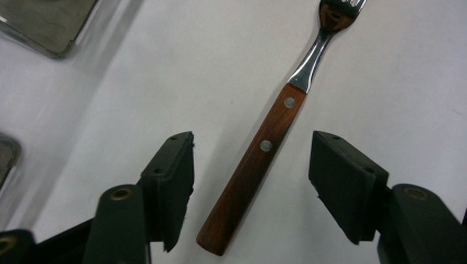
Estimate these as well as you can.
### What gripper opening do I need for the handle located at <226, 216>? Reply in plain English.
I'd say 1.5 cm.

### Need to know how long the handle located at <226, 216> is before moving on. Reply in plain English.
Probably 9.7 cm.

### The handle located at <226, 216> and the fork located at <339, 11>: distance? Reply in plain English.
The distance is about 13.3 cm.

